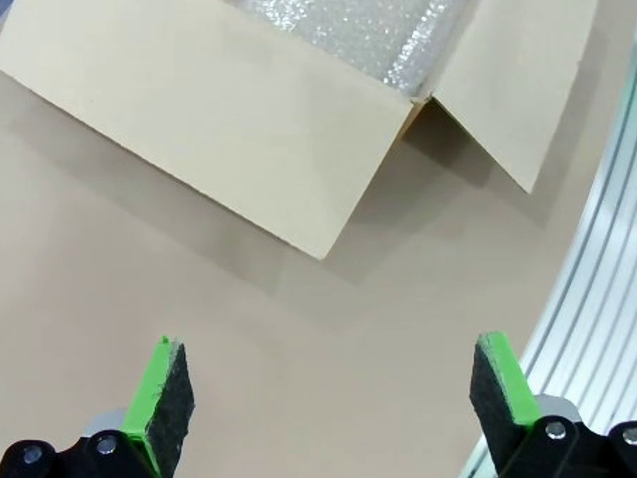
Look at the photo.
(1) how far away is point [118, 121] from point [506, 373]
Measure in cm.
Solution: That's roughly 32.9 cm.
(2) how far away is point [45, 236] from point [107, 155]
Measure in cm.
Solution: That's roughly 8.9 cm.
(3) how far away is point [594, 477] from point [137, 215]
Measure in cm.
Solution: That's roughly 38.0 cm.
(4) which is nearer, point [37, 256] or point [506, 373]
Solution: Point [506, 373] is closer to the camera.
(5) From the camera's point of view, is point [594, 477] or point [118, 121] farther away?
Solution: Point [118, 121] is the more distant one.
